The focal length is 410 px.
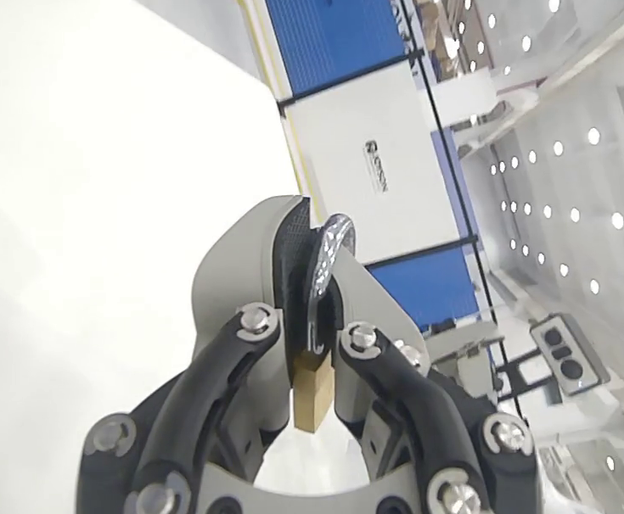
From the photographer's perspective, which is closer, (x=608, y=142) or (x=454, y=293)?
(x=454, y=293)

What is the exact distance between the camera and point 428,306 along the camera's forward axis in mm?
3263

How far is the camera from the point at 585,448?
19.674 feet

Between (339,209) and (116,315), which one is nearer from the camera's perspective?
(116,315)

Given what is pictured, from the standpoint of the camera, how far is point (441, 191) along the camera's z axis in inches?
121.29

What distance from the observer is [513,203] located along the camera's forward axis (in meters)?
7.286

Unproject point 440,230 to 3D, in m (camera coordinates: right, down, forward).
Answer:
(0.998, -0.208, 3.133)

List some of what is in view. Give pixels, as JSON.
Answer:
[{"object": "lock", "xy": [312, 401]}, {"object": "silver shackle", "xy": [331, 245]}]

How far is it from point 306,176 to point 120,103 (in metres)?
3.097

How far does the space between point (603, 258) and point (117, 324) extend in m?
7.336

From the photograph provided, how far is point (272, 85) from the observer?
10.757ft

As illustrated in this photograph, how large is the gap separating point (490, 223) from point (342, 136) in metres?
5.242

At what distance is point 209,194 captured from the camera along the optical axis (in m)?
0.399

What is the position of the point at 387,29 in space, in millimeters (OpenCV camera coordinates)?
(578, -1743, 2986)

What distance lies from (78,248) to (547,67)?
6.791 meters

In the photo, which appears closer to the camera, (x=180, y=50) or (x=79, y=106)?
(x=79, y=106)

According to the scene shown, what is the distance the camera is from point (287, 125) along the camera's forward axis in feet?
10.851

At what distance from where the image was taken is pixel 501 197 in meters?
7.320
